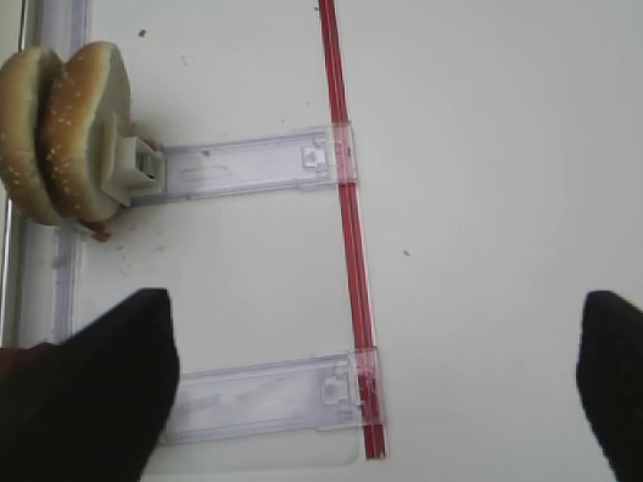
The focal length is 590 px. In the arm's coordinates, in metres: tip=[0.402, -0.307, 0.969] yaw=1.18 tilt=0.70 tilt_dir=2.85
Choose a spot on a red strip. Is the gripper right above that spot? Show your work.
Red strip: pixel (348, 199)
Going straight down, the gripper lands at: (403, 355)
Gap right in the image: about -0.032 m
Gap up in the image: about 0.088 m
Image right, in the arm's axes = (cos(yaw), sin(yaw)) = (cos(1.18), sin(1.18)) = (0.381, 0.925)
Image up, in the arm's axes = (-sin(yaw), cos(yaw)) = (-0.925, 0.381)
Move = gap right * image right + gap up * image up = -0.032 * (0.381, 0.925) + 0.088 * (-0.925, 0.381) = (-0.094, 0.004) m
Target = tip + move = (0.402, -0.307) + (-0.094, 0.004) = (0.308, -0.303) m
Length of the move = sqrt((-0.094)^2 + 0.004^2) = 0.094 m
Lined up (within 0.02 m)? 0.094 >= 0.02, so no
